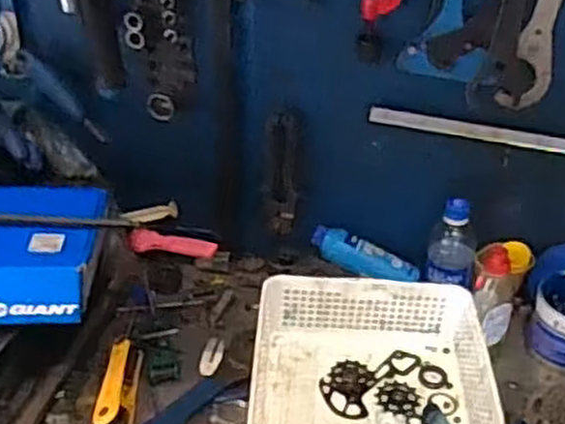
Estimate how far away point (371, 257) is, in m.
1.016
